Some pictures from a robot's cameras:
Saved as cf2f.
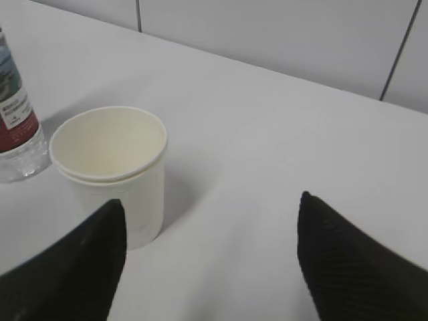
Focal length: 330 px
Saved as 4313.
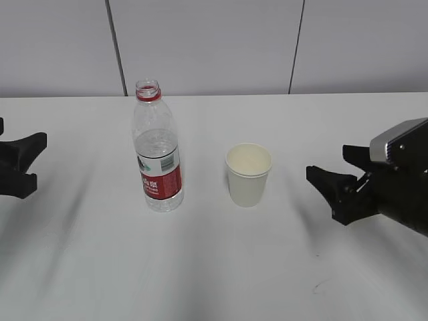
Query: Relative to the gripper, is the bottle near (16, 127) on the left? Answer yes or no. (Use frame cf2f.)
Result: yes
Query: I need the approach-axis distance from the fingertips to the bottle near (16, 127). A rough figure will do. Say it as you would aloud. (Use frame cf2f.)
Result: six inches
